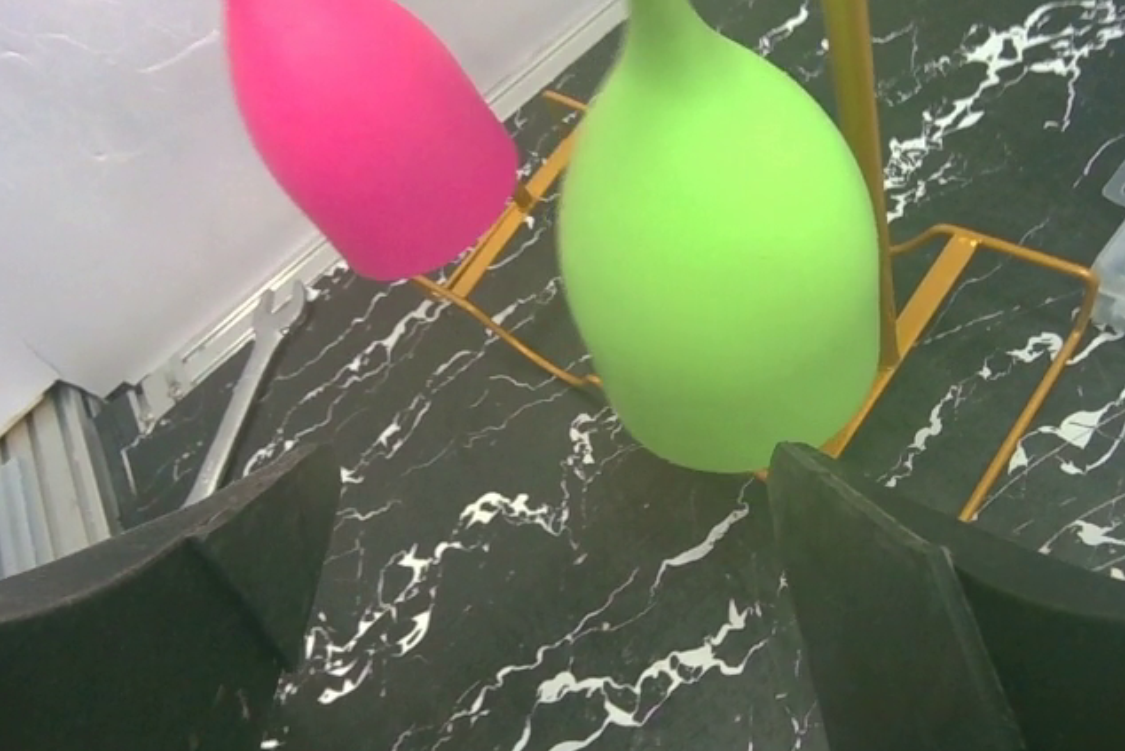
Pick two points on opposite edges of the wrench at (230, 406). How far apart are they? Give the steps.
Physical size ≈ 16.5 cm
Edges: (191, 486), (294, 281)
Size in pixels = √((294 − 191)² + (486 − 281)²) = 229 px
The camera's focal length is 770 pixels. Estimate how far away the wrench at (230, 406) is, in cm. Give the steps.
Depth = focal length × physical size / size in pixels = 770 × 16.5 / 229 = 55.5 cm
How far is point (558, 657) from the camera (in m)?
0.385
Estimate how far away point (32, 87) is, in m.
0.497
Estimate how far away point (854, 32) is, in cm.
18.7
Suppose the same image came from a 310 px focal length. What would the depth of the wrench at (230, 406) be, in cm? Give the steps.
Depth = focal length × physical size / size in pixels = 310 × 16.5 / 229 = 22.3 cm
